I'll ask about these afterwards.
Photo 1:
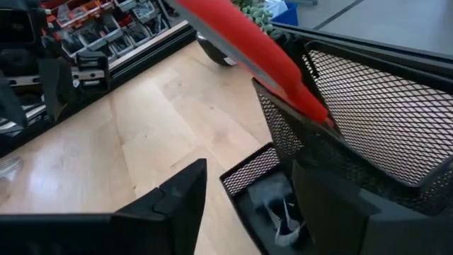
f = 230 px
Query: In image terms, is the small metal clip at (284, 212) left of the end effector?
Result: nope
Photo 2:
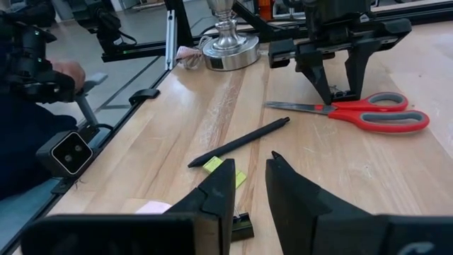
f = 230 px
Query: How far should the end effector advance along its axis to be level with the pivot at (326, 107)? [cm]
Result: 20.4
